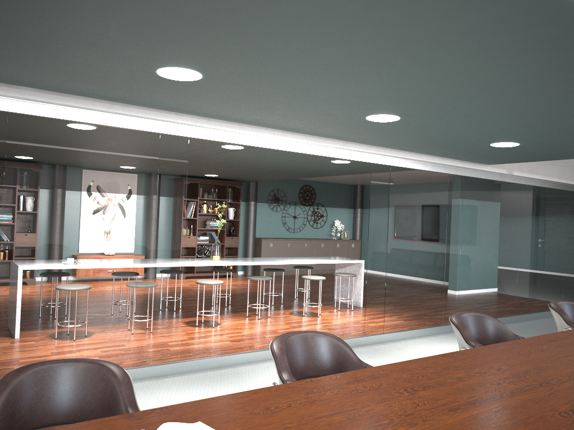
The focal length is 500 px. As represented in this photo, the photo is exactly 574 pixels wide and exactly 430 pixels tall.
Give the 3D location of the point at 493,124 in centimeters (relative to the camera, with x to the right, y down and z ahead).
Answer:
(154, -67, 370)

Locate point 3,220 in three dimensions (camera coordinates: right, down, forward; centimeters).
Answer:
(-184, 3, 322)

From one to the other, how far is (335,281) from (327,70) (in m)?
5.64

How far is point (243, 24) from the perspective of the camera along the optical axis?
2.00 meters

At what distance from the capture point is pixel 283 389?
1607 mm

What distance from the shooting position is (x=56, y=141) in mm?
3397

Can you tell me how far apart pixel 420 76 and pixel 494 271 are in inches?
180

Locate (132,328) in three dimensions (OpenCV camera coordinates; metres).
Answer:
(-1.16, 0.85, 3.72)

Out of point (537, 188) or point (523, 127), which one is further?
point (537, 188)

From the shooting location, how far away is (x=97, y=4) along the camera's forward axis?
1.86 m

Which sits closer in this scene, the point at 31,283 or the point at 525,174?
the point at 31,283

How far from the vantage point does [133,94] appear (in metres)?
3.27

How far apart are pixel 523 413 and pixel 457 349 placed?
3823 mm

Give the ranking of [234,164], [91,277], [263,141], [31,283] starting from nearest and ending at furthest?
[31,283] → [91,277] → [263,141] → [234,164]

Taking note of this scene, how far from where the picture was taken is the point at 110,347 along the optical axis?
143 inches

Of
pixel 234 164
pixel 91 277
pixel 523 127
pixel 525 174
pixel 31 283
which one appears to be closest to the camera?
pixel 31 283

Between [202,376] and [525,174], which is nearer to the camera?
[202,376]

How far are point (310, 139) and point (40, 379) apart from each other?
336cm

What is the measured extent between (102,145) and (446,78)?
2.38 m

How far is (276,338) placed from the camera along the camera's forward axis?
2.10m

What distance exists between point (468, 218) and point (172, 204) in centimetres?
380

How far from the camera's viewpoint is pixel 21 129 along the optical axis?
3.27 metres

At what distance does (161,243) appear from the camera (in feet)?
12.6
